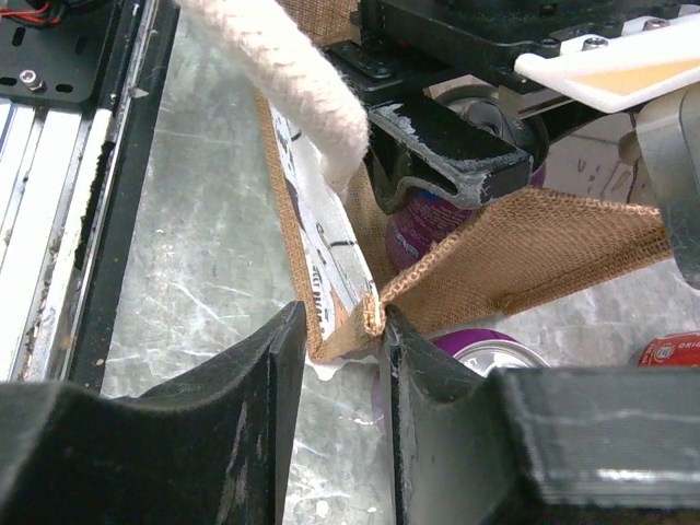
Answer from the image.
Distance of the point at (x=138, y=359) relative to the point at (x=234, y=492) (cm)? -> 22.1 centimeters
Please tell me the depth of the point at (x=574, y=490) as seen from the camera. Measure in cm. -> 2.9 centimeters
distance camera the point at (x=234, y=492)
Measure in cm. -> 6.5 centimeters
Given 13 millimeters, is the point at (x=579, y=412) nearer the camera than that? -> no
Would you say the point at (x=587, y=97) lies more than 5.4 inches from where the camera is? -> no
